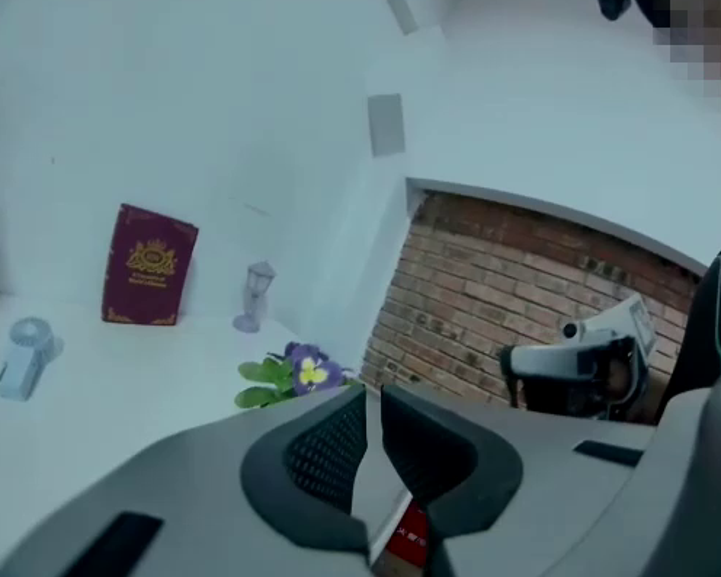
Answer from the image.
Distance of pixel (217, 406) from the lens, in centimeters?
The camera is 27.6 centimeters from pixel (217, 406).
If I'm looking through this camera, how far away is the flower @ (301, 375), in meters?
0.195 meters, roughly.
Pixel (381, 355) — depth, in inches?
It's roughly 35.4 inches from the lens.
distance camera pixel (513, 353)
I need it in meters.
Around 0.143 meters.
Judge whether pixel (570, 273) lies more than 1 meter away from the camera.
No.
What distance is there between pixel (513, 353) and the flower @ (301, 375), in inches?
Straight line: 7.1 inches.
